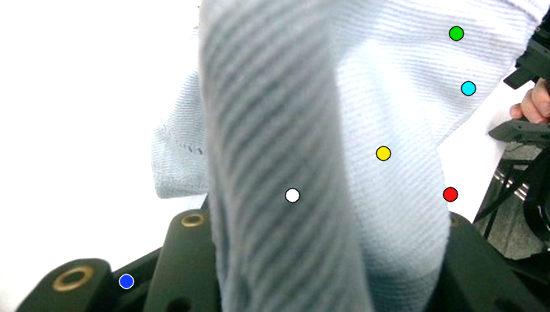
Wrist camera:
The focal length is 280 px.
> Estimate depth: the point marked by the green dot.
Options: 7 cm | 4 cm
7 cm
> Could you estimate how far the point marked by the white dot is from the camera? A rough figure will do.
4 cm
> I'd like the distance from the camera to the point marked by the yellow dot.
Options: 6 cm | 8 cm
6 cm
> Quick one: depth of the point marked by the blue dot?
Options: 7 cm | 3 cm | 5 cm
7 cm
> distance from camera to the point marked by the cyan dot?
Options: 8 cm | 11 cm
8 cm
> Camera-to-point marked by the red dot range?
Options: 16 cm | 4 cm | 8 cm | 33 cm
33 cm
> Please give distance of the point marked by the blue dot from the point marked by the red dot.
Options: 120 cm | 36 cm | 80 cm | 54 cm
36 cm
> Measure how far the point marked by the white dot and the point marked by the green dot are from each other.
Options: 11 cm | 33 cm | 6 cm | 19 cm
6 cm
